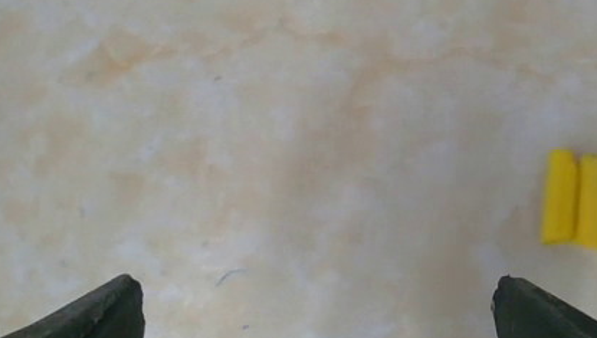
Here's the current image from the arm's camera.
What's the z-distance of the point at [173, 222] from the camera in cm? around 34.2 cm
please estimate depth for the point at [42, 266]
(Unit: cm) around 36.9 cm
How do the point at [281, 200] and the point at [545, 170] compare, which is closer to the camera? the point at [545, 170]
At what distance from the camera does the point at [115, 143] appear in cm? around 36.7 cm
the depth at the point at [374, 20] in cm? around 32.0 cm
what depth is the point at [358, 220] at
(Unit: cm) around 30.3 cm
